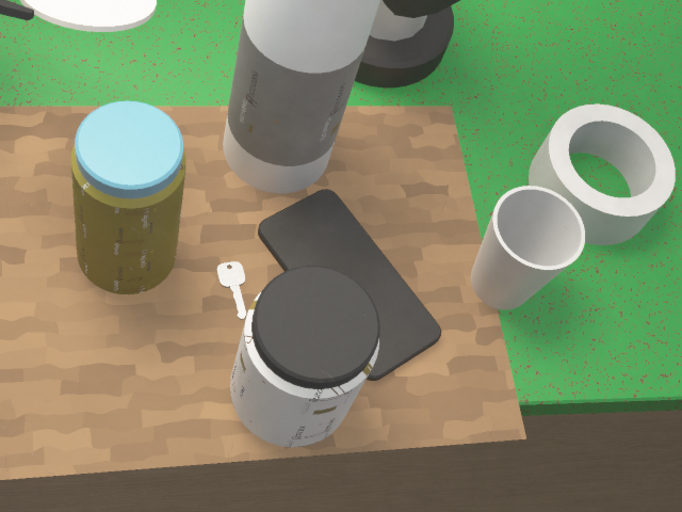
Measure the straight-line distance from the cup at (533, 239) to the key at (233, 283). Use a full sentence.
In the real scene, the cup at (533, 239) and the key at (233, 283) are separated by 23.6 cm, point to point.
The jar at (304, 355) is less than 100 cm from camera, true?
Yes
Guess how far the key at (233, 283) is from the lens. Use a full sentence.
In camera coordinates, the key at (233, 283) has a depth of 78.9 cm.
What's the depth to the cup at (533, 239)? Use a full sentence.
The camera is separated from the cup at (533, 239) by 81.8 cm.
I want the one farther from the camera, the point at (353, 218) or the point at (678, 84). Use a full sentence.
Comparing the point at (678, 84) and the point at (353, 218), the more distant object is the point at (678, 84).
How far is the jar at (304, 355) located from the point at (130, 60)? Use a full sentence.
distance from the jar at (304, 355) to the point at (130, 60) is roughly 35.8 cm
